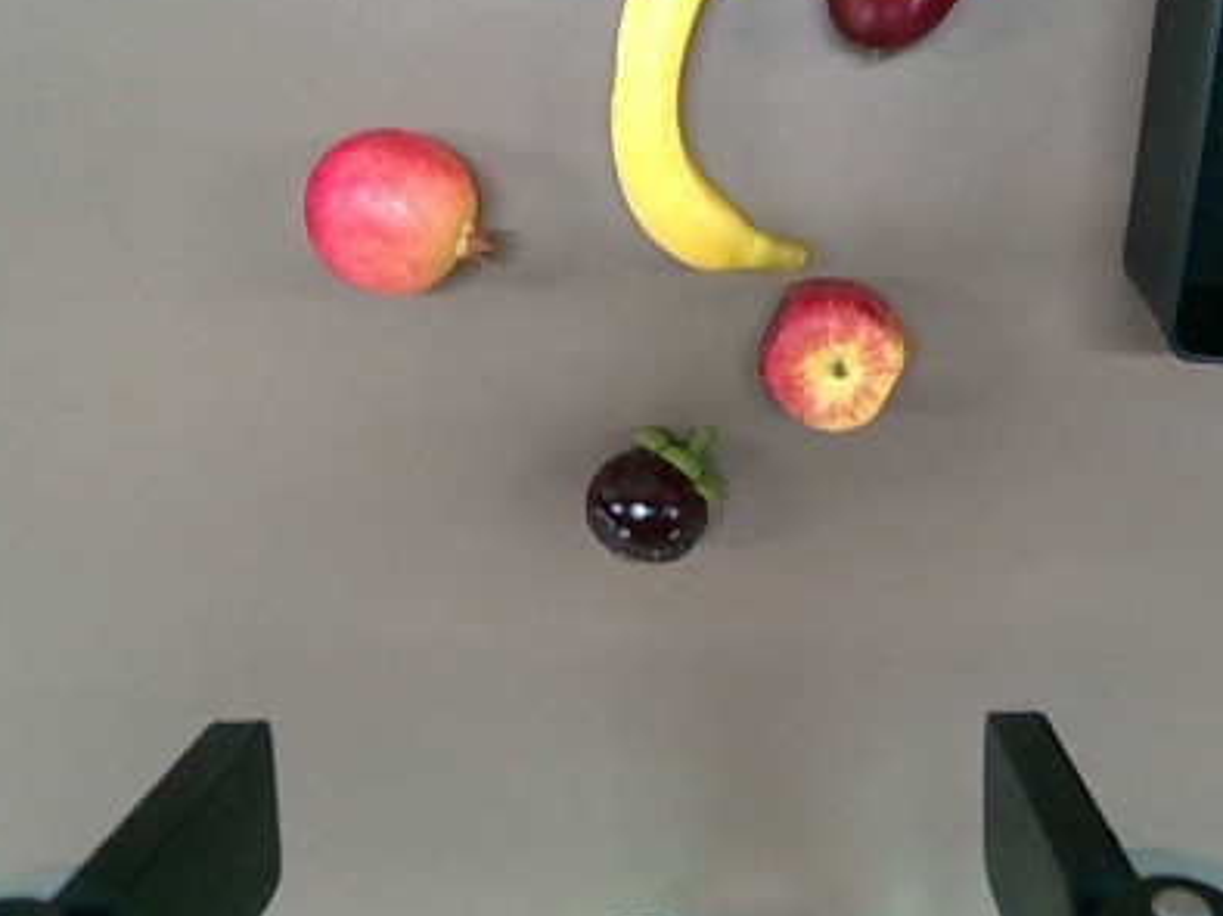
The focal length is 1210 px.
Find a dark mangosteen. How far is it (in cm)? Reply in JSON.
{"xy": [647, 498], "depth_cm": 57.6}
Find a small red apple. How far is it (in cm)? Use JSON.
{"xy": [833, 355], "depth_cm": 54.6}
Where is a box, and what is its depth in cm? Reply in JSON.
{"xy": [1171, 91], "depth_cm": 51.9}
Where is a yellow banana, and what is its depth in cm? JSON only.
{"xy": [668, 91], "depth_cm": 54.9}
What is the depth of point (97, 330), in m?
0.624
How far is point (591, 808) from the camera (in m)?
0.690
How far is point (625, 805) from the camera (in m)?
0.688
